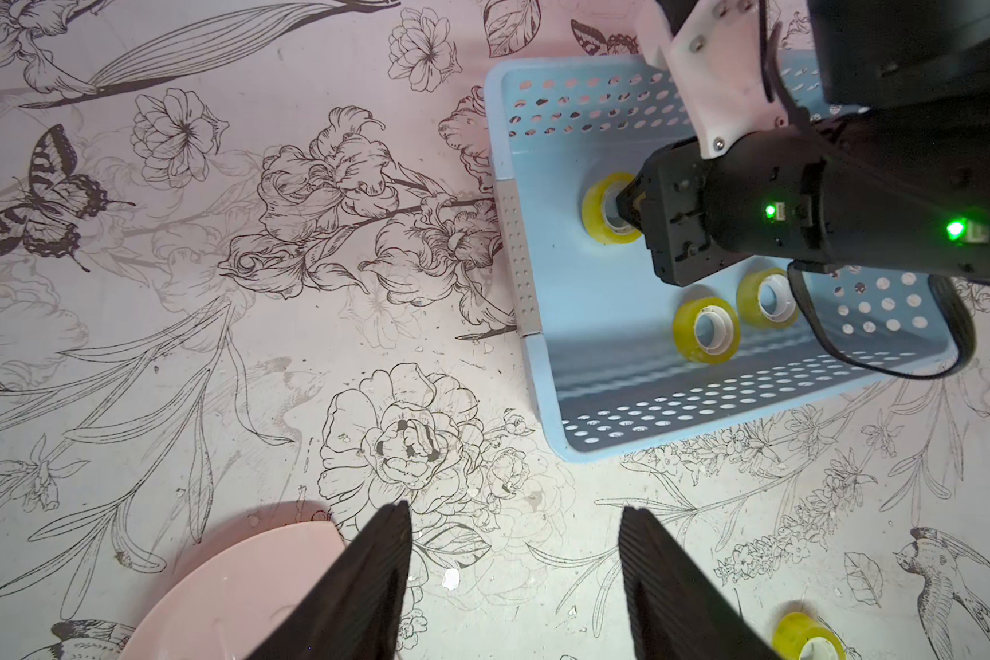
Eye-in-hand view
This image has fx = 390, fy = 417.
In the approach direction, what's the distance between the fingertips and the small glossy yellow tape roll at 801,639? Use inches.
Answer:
3.4 in.
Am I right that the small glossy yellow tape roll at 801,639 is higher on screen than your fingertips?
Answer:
No.
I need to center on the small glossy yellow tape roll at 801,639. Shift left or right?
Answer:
Right.
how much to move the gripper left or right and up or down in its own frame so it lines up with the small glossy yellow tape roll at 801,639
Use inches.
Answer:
Right by 8.2 in; down by 9.4 in.
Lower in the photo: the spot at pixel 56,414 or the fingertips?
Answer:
The fingertips.
